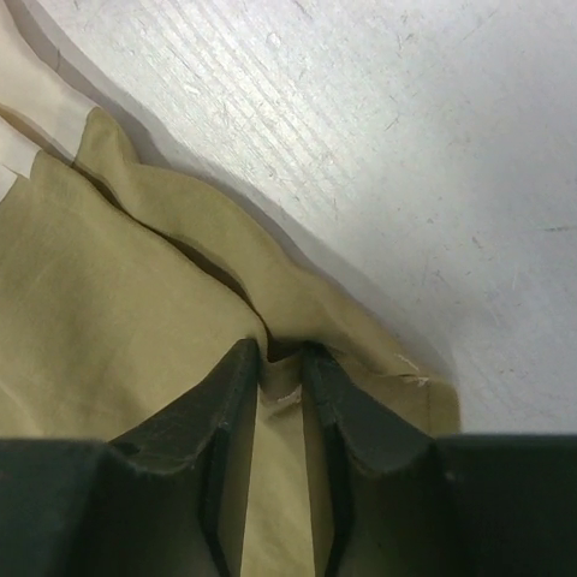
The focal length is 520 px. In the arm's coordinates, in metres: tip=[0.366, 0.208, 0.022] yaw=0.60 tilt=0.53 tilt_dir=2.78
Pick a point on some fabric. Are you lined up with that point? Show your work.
Fabric: pixel (95, 273)
Spot straight below the gripper: (277, 351)
Gap right in the image ~ -0.056 m
Gap up in the image ~ 0.017 m
Image right, in the arm's axes = (cos(yaw), sin(yaw)) = (cos(0.60), sin(0.60)) = (0.825, 0.565)
Image up, in the arm's axes = (-sin(yaw), cos(yaw)) = (-0.565, 0.825)
Move = gap right * image right + gap up * image up = -0.056 * (0.825, 0.565) + 0.017 * (-0.565, 0.825) = (-0.056, -0.018) m
New position = tip + move = (0.366, 0.208) + (-0.056, -0.018) = (0.310, 0.190) m
Distance to move = sqrt((-0.056)**2 + (-0.018)**2) = 0.059 m
Lined up (within 0.02 m)? 0.059 >= 0.02, so no
